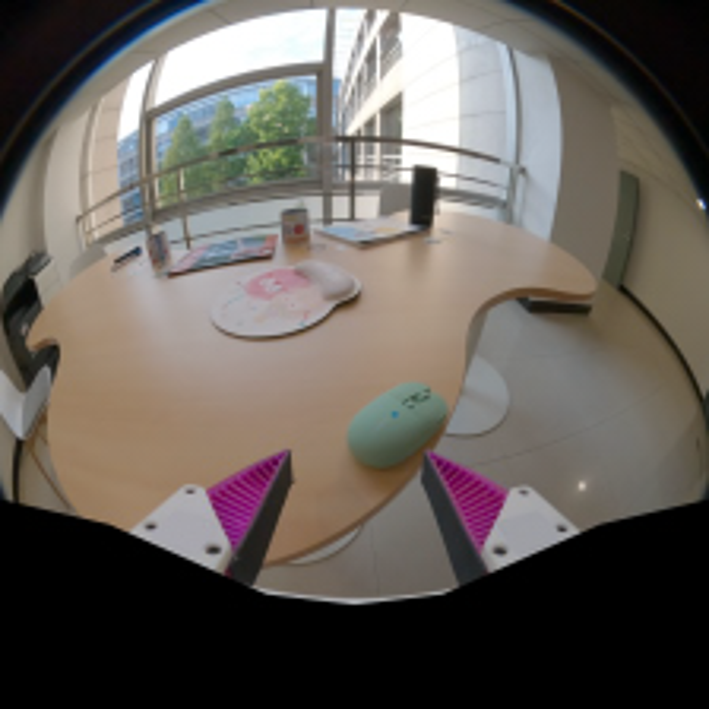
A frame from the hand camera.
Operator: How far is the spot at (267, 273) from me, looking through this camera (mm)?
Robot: 504 mm.
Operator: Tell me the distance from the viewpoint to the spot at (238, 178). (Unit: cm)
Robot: 163.4 cm.
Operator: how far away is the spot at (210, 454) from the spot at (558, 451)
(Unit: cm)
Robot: 138.8 cm.
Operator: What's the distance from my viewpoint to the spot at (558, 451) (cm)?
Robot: 98.1 cm.
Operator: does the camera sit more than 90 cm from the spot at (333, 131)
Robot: Yes.
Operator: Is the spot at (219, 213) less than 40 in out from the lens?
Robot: No.
